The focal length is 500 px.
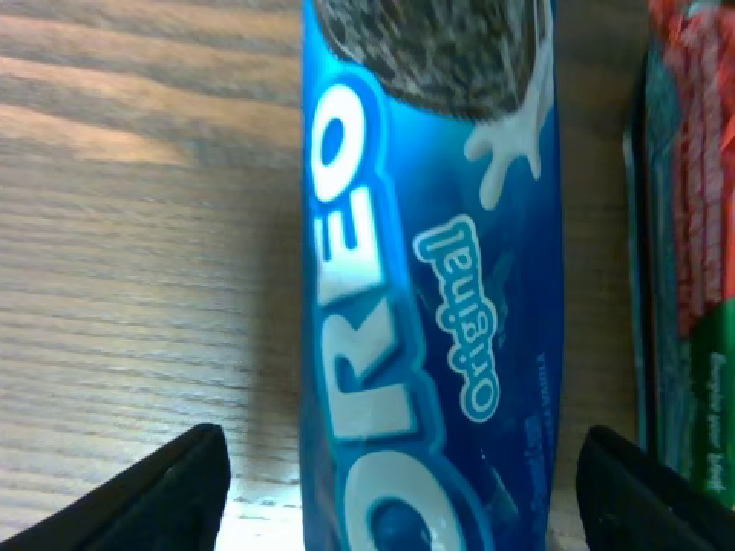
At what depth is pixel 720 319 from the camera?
0.08 metres

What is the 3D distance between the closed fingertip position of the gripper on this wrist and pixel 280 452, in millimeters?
36

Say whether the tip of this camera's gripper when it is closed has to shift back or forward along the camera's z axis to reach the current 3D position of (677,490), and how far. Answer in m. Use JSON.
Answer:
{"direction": "back", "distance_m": 0.031}

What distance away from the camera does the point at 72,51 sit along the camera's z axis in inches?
4.72

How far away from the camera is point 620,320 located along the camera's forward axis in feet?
0.36

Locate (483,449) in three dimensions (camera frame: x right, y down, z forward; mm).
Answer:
(18, 27, 76)

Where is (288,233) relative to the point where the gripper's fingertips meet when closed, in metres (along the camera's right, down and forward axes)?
(-0.023, -0.044, 0.021)

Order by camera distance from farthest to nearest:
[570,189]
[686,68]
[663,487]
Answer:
[570,189] > [686,68] > [663,487]

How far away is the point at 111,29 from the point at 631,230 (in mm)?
129

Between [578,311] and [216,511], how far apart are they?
0.09 metres

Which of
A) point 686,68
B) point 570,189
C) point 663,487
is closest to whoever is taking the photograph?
point 663,487

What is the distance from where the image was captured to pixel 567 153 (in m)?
0.11

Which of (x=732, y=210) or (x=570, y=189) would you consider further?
(x=570, y=189)

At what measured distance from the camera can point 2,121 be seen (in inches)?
4.81

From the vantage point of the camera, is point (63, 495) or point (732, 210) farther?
point (63, 495)

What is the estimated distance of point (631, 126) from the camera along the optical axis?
0.11 m

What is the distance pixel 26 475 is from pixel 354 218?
0.364 feet

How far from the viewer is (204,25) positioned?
117 millimetres

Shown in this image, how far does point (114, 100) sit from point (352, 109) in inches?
2.97

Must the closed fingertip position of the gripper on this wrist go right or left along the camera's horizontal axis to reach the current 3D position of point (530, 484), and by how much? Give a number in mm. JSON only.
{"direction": "right", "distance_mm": 22}

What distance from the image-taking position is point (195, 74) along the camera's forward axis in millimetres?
117

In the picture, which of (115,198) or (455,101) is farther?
(115,198)

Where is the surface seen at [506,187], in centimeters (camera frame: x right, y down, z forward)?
(2.1, -1.3, 7.3)

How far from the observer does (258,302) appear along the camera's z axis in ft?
0.39

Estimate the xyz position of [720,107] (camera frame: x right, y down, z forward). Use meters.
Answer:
(0.062, -0.029, 0.083)

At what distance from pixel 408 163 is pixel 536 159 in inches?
0.87

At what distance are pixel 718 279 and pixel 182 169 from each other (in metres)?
0.11
